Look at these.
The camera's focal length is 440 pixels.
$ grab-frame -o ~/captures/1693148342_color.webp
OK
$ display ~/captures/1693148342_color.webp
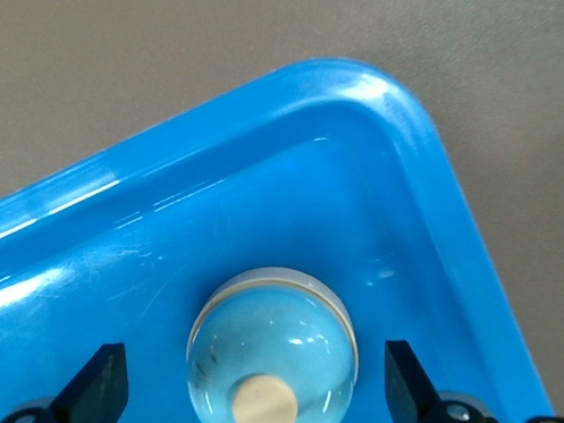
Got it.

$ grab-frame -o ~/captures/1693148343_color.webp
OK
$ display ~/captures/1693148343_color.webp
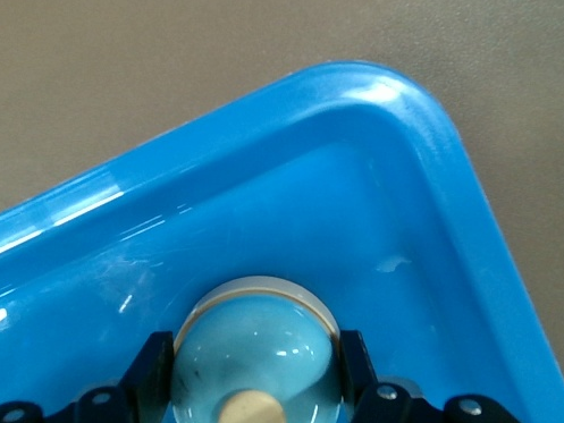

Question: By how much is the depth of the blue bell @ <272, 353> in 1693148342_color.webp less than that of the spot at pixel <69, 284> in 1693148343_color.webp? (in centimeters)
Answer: 3.3

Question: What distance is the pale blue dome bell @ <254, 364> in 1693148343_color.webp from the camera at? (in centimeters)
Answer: 13.2

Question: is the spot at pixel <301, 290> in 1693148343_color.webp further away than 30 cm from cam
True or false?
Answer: False.

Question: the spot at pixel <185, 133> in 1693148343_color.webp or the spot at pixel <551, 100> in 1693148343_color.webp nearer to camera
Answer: spot at pixel <185, 133> in 1693148343_color.webp

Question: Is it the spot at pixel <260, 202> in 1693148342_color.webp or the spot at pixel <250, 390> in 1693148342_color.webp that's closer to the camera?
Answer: spot at pixel <250, 390> in 1693148342_color.webp

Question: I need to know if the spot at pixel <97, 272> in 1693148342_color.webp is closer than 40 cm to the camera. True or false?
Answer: True.

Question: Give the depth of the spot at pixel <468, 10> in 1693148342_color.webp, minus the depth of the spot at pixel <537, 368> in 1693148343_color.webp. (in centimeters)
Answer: 2.2

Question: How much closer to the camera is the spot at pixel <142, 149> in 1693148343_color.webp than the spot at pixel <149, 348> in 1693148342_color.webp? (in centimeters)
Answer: 4.6

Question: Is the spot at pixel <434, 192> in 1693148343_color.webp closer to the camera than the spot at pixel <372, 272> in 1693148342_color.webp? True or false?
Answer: True.

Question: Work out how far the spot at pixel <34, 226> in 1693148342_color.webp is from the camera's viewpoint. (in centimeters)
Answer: 14.4

